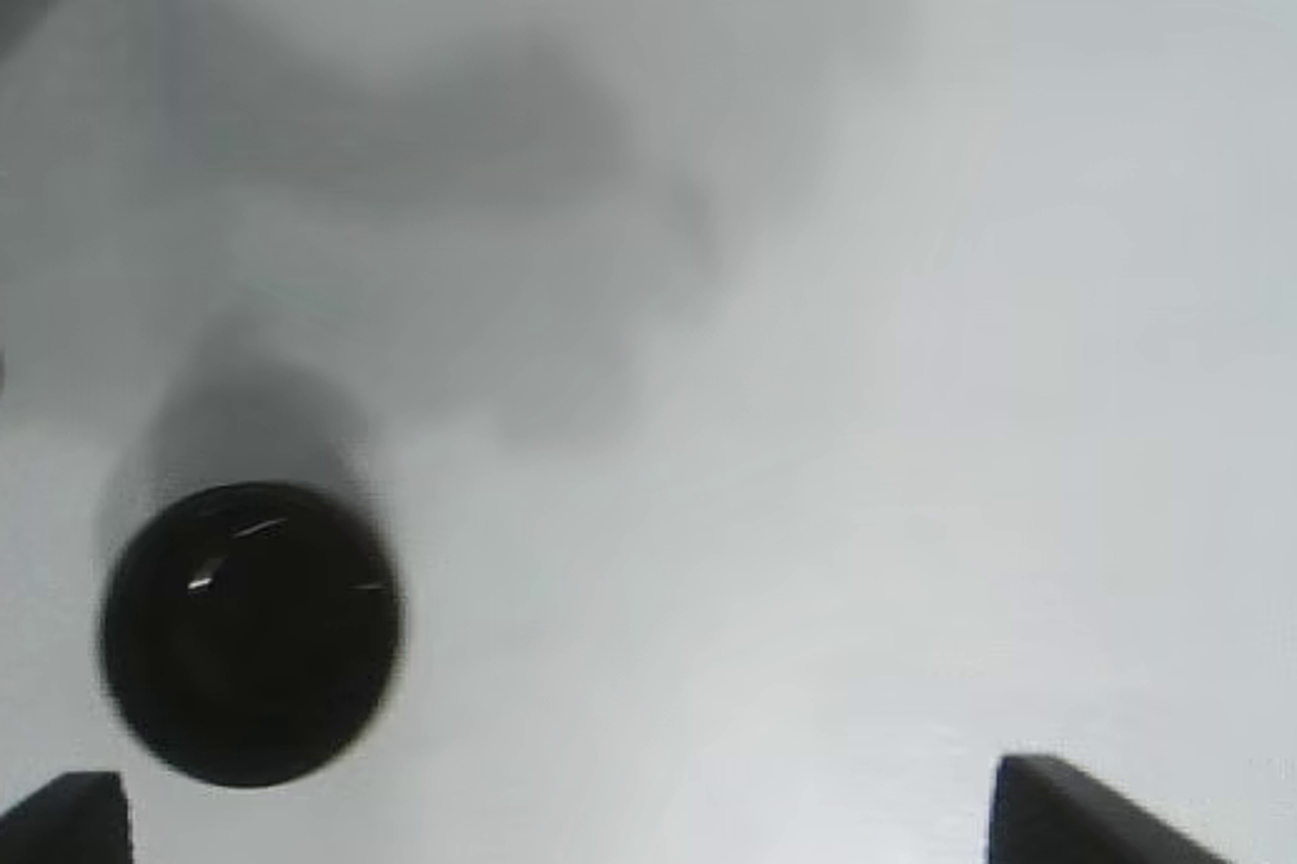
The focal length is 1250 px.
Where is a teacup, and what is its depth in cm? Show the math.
Position in the image: (246, 629)
Endpoints: (250, 482), (250, 787)
Span in pixels = 787 − 482 = 305 px
True span ≈ 6.1 cm
Distance from the camera = focal length × true span / span in pixels = 1250 × 6.1 / 305 = 25.0 cm
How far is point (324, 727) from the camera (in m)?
0.249
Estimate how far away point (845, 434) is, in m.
0.259
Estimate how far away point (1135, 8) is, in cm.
25.2
